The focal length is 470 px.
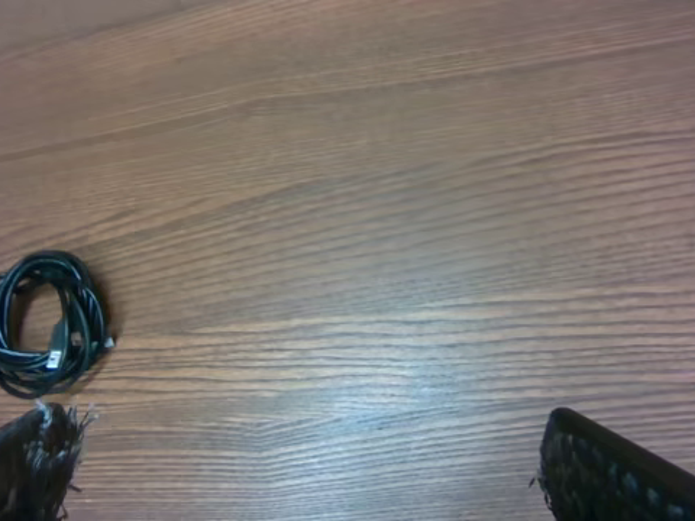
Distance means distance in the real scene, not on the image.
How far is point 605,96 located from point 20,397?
53.1 cm

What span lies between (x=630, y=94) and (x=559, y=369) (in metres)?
0.239

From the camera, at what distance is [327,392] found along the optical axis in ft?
1.081

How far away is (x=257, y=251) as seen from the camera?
1.248 ft

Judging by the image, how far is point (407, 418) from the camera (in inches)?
12.50

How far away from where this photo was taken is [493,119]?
40.3 cm

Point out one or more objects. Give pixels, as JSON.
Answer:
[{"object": "cables", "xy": [36, 322]}]

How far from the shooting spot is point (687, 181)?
1.180ft

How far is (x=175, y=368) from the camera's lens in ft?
1.147

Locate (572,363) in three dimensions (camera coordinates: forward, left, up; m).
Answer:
(0.319, -0.148, -0.068)

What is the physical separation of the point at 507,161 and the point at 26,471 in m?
0.377

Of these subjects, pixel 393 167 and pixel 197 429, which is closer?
pixel 197 429

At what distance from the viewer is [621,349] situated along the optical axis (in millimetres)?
319

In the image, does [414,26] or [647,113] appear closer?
[647,113]

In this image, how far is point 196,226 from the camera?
0.397 meters

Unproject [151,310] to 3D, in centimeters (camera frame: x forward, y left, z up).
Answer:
(37.1, 15.9, -4.1)

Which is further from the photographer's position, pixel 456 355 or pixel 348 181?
pixel 348 181

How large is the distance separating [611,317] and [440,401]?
0.129 meters
